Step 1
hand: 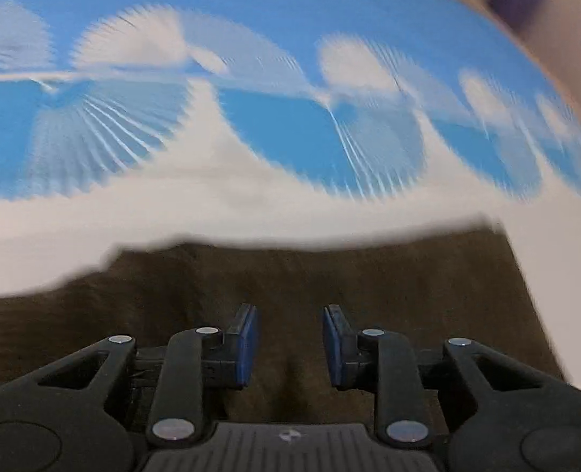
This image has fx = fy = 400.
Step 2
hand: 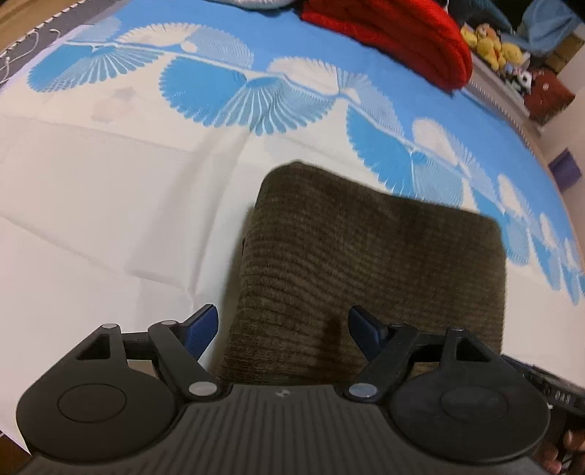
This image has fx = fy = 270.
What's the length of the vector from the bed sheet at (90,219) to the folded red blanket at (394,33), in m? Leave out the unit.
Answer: 0.835
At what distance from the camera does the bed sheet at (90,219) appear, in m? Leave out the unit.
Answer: 0.208
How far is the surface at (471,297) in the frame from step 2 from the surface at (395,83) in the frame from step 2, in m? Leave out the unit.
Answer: 0.579
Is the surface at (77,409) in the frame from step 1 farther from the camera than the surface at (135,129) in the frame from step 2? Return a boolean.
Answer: false
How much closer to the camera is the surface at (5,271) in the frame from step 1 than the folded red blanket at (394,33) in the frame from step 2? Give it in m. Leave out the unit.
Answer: 0.343
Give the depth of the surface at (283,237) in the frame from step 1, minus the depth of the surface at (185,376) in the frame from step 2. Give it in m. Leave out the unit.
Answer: 0.251
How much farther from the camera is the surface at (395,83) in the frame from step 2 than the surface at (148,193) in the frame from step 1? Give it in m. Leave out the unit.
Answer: 0.255
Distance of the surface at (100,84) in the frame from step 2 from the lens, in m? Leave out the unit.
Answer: 0.271
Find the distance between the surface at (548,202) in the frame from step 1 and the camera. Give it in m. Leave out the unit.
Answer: 0.532
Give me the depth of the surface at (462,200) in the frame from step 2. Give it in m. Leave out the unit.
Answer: 0.420
